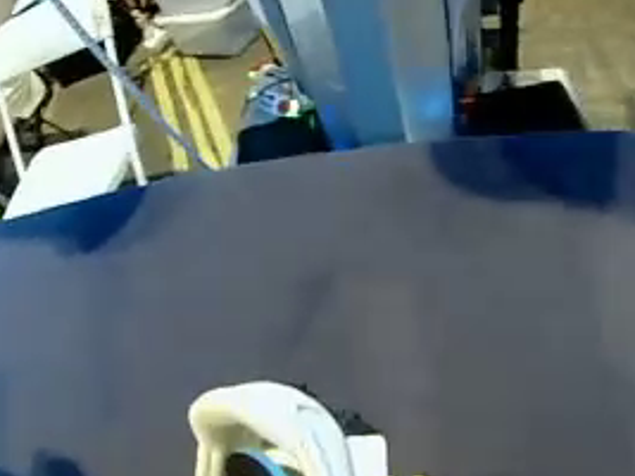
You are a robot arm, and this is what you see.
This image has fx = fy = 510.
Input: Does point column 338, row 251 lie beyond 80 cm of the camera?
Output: No
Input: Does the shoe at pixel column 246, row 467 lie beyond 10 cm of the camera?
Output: Yes
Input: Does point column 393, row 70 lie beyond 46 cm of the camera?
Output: Yes
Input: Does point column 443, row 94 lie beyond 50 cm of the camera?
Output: Yes
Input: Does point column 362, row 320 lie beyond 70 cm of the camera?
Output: No
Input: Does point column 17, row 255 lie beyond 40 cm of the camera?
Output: Yes
